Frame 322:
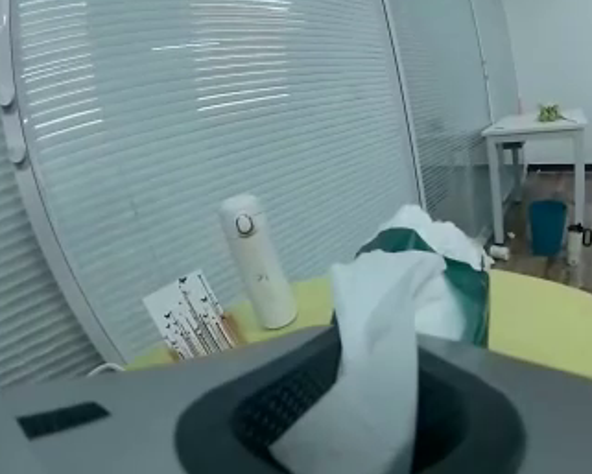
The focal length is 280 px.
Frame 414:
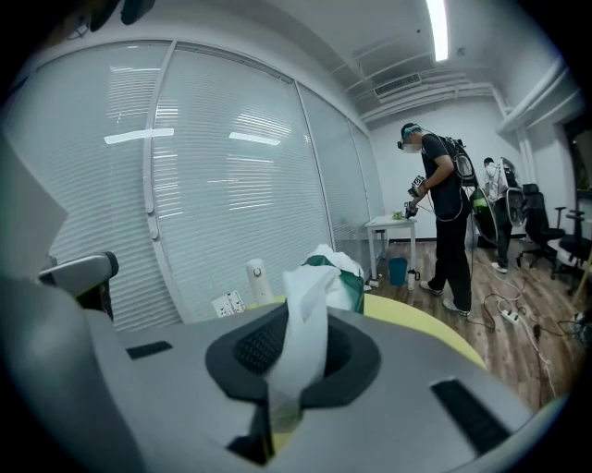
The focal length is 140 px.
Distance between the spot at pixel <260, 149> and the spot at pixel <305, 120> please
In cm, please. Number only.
63.4
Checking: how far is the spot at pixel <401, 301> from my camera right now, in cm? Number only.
103.8
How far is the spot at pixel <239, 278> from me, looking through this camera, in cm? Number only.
59.3
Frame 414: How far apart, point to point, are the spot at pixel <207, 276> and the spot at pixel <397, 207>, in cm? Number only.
285.9
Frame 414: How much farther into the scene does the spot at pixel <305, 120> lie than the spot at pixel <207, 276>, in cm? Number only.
49.1
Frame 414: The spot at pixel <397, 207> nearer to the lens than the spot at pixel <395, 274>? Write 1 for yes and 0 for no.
0
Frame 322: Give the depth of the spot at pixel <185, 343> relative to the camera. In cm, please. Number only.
34.9
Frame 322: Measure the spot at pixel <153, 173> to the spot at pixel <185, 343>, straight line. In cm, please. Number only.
32.1
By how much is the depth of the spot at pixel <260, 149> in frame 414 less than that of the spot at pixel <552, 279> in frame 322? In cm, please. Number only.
26.8
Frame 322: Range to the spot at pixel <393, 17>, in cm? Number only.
77.4
